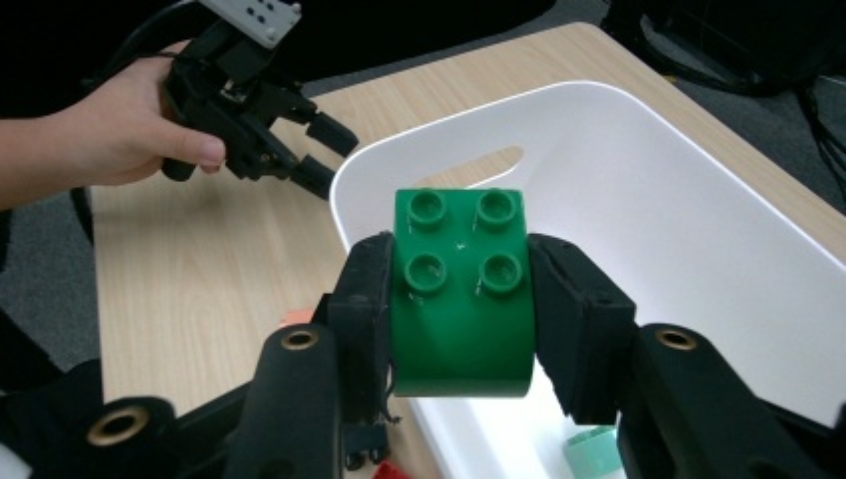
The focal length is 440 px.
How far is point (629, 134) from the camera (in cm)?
25.0
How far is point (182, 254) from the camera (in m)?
0.357
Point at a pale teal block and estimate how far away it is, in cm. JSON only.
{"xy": [587, 450], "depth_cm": 24.3}
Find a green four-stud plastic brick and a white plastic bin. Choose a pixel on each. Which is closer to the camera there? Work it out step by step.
Green four-stud plastic brick: at (459, 300), depth ≈ 9.4 cm
White plastic bin: at (699, 200), depth ≈ 22.7 cm
Depths: 9.4 < 22.7
Answer: green four-stud plastic brick
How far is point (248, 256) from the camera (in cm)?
35.7
